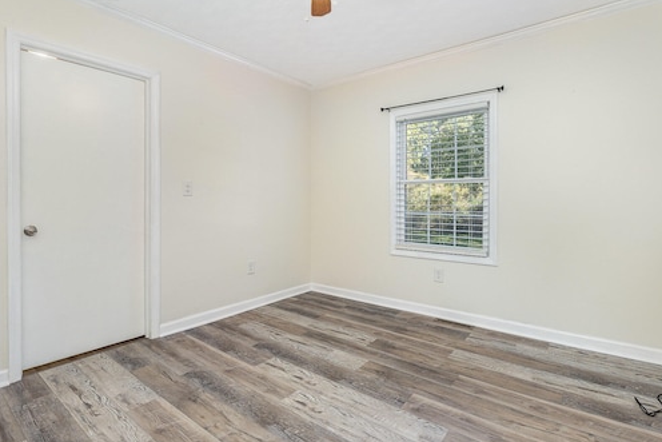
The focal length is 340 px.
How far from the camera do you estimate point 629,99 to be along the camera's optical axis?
2379mm

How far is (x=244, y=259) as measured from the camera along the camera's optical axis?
3.56 meters

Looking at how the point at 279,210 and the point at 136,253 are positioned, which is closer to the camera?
the point at 136,253

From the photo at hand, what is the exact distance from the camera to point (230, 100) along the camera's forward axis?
3318 millimetres

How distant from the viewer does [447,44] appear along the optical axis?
3.03 m

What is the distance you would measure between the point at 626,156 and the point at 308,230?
311 cm

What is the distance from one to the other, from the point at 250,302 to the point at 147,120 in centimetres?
197

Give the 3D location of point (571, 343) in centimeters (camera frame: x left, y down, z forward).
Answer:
(-186, 94, 266)

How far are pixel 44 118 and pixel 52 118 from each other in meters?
0.04

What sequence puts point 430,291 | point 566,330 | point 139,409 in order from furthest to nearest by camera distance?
point 430,291, point 566,330, point 139,409

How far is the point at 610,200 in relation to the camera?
2476mm

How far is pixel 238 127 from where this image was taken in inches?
134

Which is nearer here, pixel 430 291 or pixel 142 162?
pixel 142 162

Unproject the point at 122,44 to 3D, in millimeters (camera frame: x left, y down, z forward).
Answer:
(1593, -1348, 2565)

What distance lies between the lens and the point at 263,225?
375 centimetres

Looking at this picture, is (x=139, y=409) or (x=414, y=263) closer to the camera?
(x=139, y=409)

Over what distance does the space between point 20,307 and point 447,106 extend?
11.8 feet

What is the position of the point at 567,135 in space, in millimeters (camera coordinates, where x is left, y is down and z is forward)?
(-1840, -667, 2620)

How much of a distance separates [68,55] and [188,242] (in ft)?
5.27

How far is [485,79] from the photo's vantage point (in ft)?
9.76

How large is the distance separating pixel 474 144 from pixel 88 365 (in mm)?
3492

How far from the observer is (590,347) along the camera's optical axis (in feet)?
8.51

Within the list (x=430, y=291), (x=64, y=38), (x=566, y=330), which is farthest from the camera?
(x=430, y=291)
